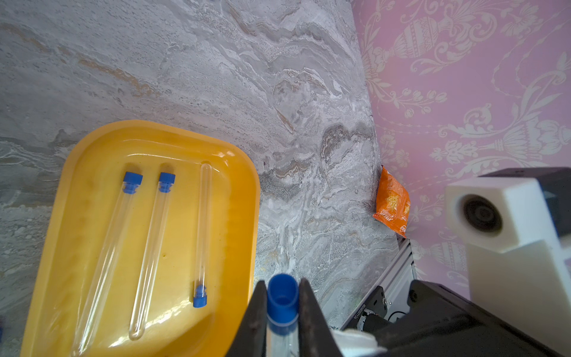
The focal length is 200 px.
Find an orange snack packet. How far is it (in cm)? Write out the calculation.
Pixel: (393, 201)
Edge pixels: (376, 198), (410, 205)
Apparent size = √((410 - 376)² + (205 - 198)²) = 35 px
Physical size ≈ 9.4 cm
Depth = focal length × physical size / apparent size = 200 × 9.4 / 35 = 53.7 cm
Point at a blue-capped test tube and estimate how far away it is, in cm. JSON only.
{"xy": [282, 344], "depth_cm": 8.8}
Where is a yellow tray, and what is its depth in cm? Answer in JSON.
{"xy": [141, 146], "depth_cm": 21.2}
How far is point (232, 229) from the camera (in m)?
0.27
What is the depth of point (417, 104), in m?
0.54
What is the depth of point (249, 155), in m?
0.31
